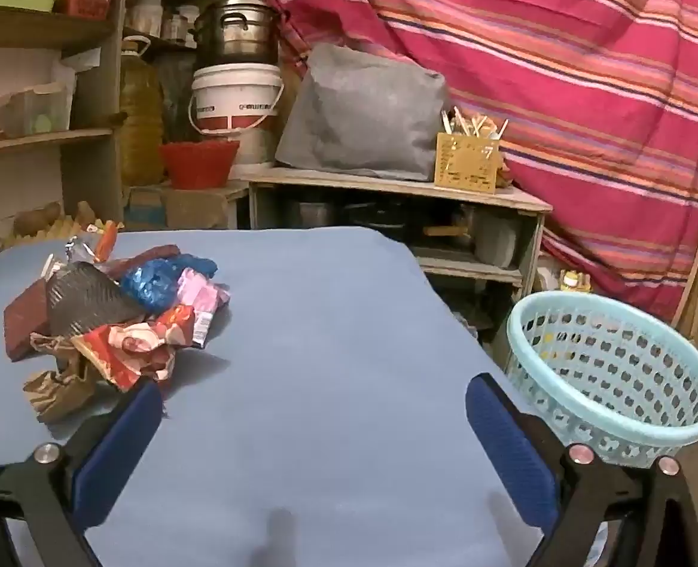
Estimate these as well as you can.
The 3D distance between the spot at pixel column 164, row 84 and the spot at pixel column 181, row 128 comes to 18 centimeters.
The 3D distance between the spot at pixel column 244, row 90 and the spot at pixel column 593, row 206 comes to 120 centimeters.
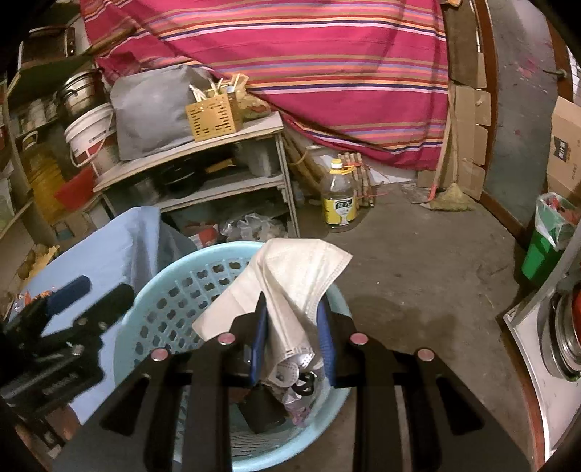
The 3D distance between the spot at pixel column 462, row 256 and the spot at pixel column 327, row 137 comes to 86 centimeters.
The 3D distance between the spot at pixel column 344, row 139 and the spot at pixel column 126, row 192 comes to 104 centimeters.
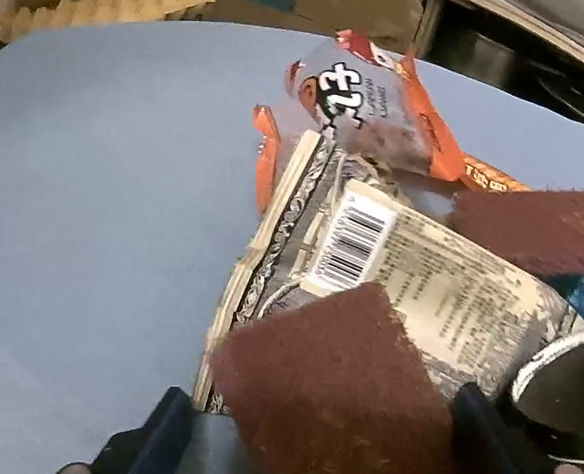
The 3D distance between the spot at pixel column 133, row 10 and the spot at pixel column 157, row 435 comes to 61 centimeters.
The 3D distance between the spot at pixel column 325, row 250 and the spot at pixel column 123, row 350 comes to 8 centimeters.
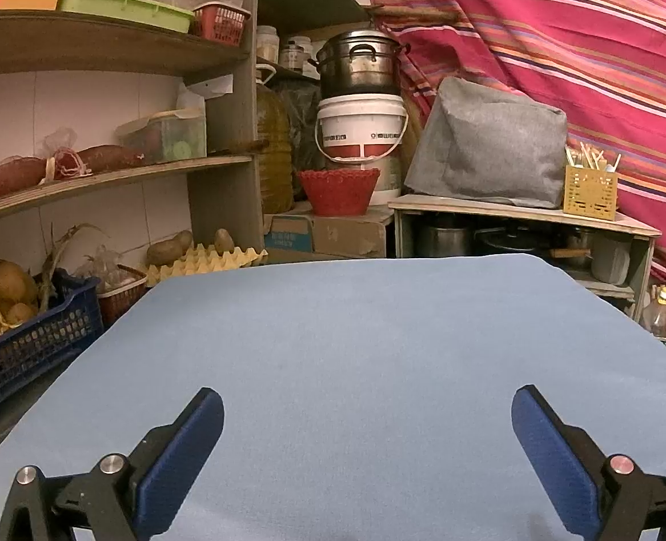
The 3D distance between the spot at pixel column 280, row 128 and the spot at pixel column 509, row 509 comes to 112 centimeters.
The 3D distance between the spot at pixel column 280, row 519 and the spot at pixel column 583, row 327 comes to 38 centimeters.
